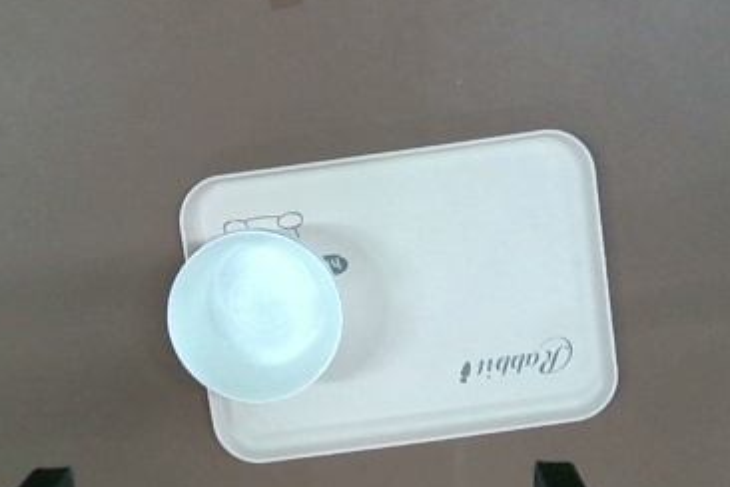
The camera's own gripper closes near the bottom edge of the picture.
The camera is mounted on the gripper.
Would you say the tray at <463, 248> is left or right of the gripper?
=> right
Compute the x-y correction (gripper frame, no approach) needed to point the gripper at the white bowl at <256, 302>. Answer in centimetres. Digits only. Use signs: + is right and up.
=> (-6.4, -5.7)
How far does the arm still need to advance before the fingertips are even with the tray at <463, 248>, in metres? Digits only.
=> 0.411
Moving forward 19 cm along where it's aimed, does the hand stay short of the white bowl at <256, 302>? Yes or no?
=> Yes
